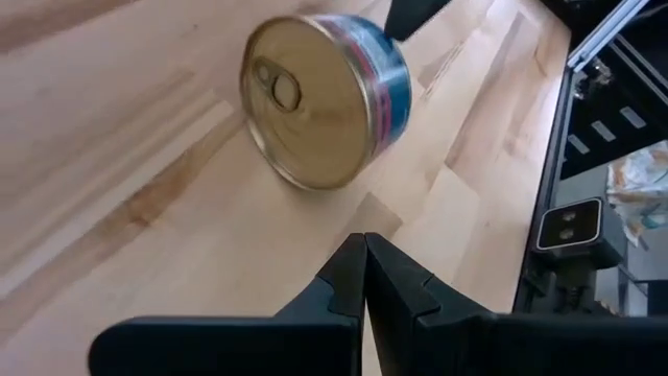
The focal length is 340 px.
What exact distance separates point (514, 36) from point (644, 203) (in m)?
2.530

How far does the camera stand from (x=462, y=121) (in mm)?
297

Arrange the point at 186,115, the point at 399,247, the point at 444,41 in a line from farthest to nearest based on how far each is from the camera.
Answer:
1. the point at 444,41
2. the point at 399,247
3. the point at 186,115

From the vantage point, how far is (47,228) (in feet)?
0.459

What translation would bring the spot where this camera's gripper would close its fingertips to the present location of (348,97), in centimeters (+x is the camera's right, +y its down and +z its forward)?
(-0.5, -5.8, 3.2)

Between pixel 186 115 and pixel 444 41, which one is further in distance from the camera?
pixel 444 41

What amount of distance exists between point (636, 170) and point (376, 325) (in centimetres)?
299.2

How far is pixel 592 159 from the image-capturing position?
611mm

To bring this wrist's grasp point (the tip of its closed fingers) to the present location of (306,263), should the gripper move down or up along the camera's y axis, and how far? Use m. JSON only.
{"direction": "down", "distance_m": 0.020}

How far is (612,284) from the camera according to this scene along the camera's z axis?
1784mm

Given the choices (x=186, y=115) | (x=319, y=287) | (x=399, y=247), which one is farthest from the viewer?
(x=399, y=247)

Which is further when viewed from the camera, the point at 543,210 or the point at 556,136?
the point at 556,136

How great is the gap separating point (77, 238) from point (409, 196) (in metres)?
0.187

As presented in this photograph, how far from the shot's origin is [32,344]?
125 mm

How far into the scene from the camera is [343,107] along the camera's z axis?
145 mm

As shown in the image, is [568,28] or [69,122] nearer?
[69,122]

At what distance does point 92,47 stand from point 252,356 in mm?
208

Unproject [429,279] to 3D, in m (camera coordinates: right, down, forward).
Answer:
(0.020, 0.019, 0.073)

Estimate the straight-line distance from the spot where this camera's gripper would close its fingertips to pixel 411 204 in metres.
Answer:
0.131

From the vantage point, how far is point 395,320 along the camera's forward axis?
7.0cm

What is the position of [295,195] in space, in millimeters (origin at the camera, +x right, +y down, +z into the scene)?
(-23, 3, 197)

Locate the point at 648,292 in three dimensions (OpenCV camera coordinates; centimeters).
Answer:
(173.6, 56.5, 185.9)

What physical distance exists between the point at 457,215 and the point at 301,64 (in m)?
0.162

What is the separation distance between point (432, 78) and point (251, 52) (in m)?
0.190

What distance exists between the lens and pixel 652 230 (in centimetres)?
214.2

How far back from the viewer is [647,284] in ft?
6.282

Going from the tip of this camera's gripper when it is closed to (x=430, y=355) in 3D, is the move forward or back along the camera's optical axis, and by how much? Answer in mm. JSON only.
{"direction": "back", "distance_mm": 57}
